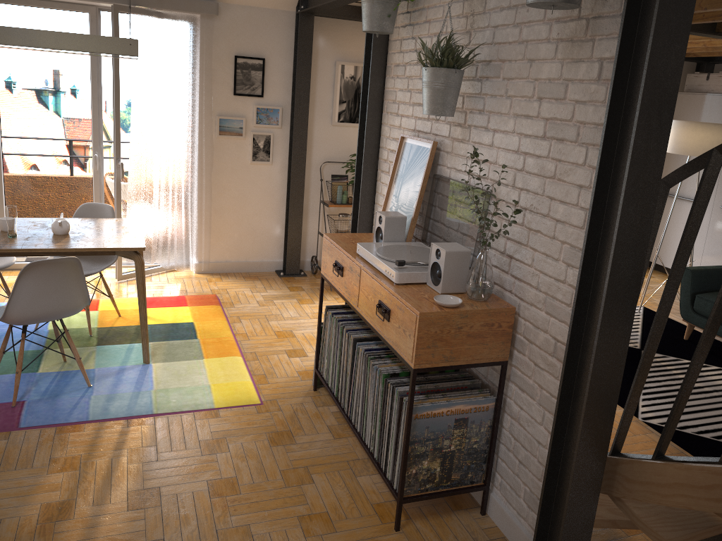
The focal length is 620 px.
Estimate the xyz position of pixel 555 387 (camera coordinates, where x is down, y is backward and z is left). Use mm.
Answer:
(533, -2311, -721)

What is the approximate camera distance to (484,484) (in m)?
2.69

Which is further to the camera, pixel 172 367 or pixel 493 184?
pixel 172 367

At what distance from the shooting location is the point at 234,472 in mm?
2881

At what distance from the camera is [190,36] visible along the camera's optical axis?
17.1 feet

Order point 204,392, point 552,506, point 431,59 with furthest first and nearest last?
point 204,392
point 431,59
point 552,506

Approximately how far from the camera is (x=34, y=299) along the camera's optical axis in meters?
3.17

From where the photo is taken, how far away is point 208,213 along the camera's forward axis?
557cm

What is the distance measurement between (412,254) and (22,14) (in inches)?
160

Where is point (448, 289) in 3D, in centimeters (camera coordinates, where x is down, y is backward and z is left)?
(19, -258, -36)

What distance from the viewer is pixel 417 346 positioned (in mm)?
2382

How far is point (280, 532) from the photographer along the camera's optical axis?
8.26 ft

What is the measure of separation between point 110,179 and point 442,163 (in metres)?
4.14

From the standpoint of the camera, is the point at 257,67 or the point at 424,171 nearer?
the point at 424,171

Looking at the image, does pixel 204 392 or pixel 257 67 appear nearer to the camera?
pixel 204 392

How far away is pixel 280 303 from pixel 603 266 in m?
3.45

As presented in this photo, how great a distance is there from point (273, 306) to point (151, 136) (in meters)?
1.75

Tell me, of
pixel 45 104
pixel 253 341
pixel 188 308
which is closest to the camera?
pixel 253 341

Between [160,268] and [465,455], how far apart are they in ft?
12.5

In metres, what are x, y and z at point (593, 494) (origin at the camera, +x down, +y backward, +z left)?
(0.86, -2.14, -0.80)

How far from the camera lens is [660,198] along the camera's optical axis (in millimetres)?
2126

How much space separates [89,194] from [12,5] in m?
1.61

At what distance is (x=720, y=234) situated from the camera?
634 cm
